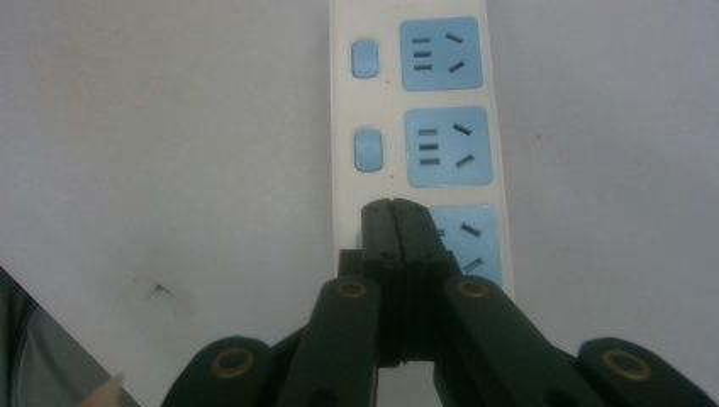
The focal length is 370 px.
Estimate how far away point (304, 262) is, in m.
0.177
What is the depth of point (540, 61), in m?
0.185
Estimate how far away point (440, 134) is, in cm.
15.2
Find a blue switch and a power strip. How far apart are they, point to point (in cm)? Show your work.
Blue switch: pixel (368, 138), depth ≈ 15.4 cm
Power strip: pixel (416, 129), depth ≈ 15.3 cm
Difference in the image plane ≈ 2.0 cm
Depth difference = 15.4 - 15.3 = 0.1 cm
Total distance = √(difference in the image plane² + depth difference²) = √(2.0² + 0.1²) = 2.0 cm
